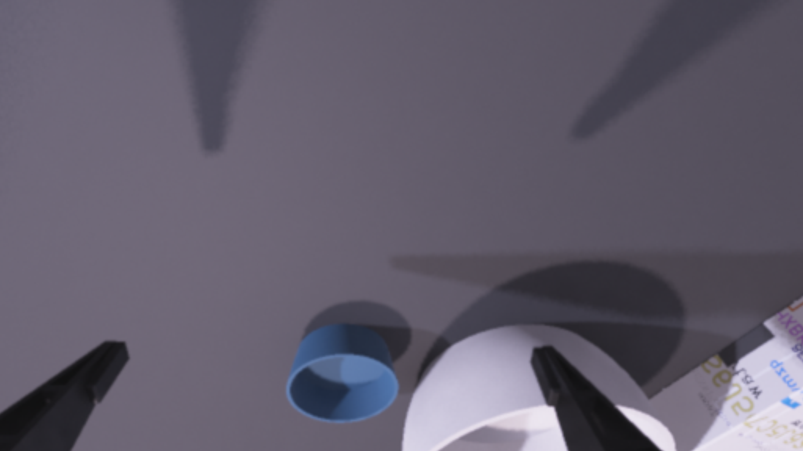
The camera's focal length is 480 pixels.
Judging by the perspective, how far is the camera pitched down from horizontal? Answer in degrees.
53 degrees.
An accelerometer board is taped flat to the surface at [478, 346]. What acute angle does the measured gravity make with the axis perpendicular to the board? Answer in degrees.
68 degrees.
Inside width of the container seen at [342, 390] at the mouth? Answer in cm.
4.0 cm.
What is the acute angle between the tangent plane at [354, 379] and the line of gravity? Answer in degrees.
89 degrees.
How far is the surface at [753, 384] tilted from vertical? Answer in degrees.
0 degrees.
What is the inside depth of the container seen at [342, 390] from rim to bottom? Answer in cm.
1.3 cm.
